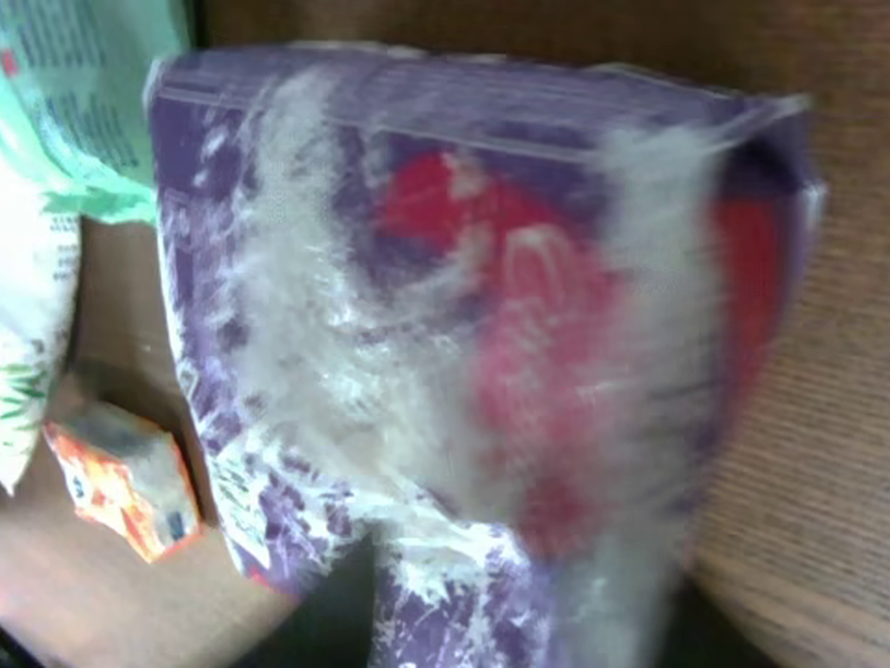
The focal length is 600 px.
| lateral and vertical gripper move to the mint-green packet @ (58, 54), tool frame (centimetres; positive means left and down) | +11.2, -7.2 |
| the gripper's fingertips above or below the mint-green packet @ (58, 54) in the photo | below |
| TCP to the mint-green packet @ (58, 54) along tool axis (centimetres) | 9.3 |
